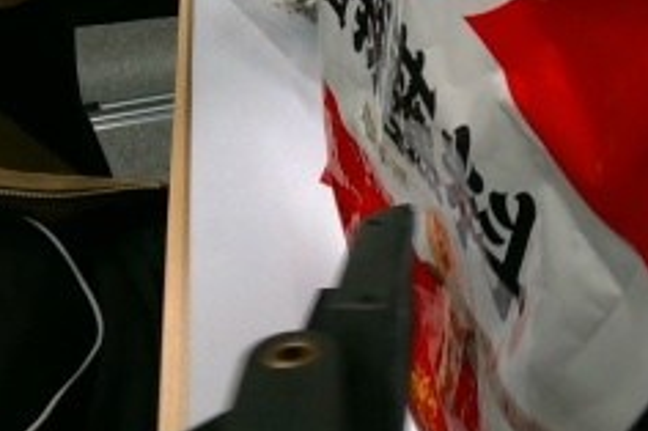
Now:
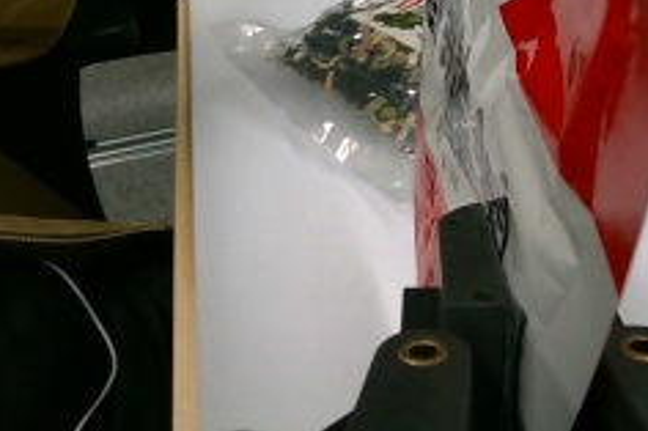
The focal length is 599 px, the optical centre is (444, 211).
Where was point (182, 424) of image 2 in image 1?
[169, 401]
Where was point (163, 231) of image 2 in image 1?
[157, 190]
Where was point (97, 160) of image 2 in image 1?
[100, 123]
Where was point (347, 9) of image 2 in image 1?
out of view
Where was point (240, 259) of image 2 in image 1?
[240, 220]
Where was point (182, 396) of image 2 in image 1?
[170, 372]
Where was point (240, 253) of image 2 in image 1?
[240, 214]
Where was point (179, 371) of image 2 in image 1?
[168, 344]
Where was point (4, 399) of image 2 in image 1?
out of view
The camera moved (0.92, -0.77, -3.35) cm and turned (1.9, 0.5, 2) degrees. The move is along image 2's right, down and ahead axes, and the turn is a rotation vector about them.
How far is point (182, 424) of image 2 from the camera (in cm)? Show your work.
In image 1: (169, 401)
Lens distortion: small
With the camera's turn undone = (169, 401) rotated by (-1.9, -0.5, -2) degrees = (167, 434)
Parallax in x = 167 - 182 = -15 px
Pixels from centre = 167 - 444 = -277 px
Depth = (focal length · move right - pixels from centre · move ahead) / parallax = (599 · 0.92 - (-277) · (-3.35)) / (-15) = (551.08 - 927.95) / (-15) = -376.87 / (-15) = 25.1 cm
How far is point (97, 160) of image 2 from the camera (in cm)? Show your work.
In image 1: (100, 123)
Lens distortion: small
With the camera's turn undone = (100, 123) rotated by (-1.9, -0.5, -2) degrees = (92, 155)
Parallax in x = 92 - 97 = -5 px, too small to triangulate
Depth ≈ 133.2 cm
